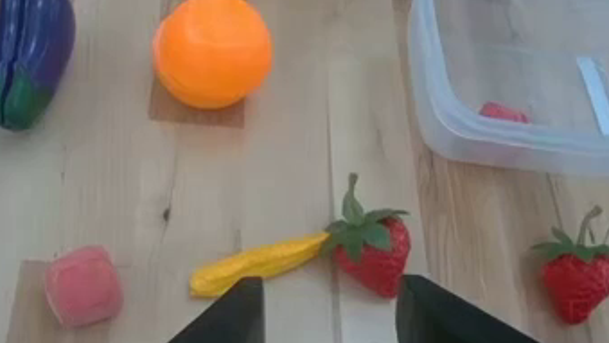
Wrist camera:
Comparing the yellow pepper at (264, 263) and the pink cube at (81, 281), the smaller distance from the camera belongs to the pink cube.
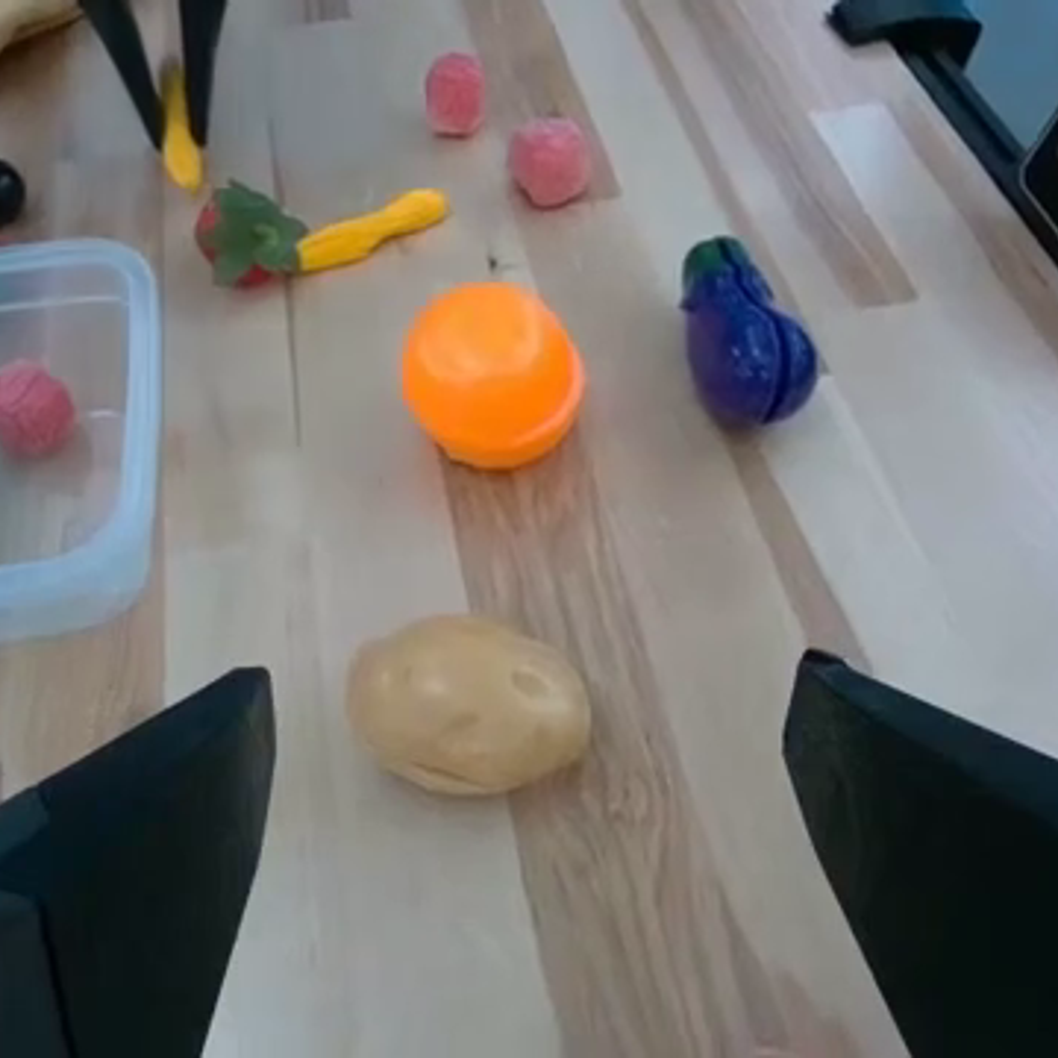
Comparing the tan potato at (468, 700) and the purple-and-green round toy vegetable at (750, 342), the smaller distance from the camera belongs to the tan potato.
